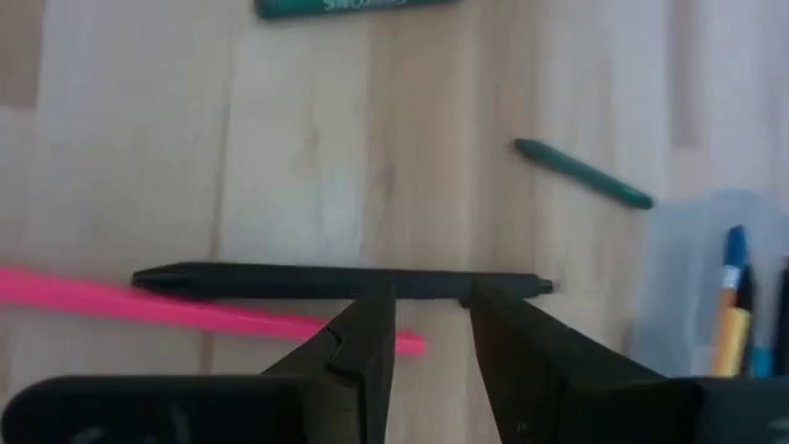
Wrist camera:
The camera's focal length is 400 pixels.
The pink pencil at (28, 289) should sit in the middle of the final image. Adding canvas is not allowed, only trimming: which side, right or left?
Right
Would the left-right distance between the pink pencil at (28, 289) and the teal crayon at (538, 152) start shrinking if the pink pencil at (28, 289) rolled toward the right of the picture?
Yes
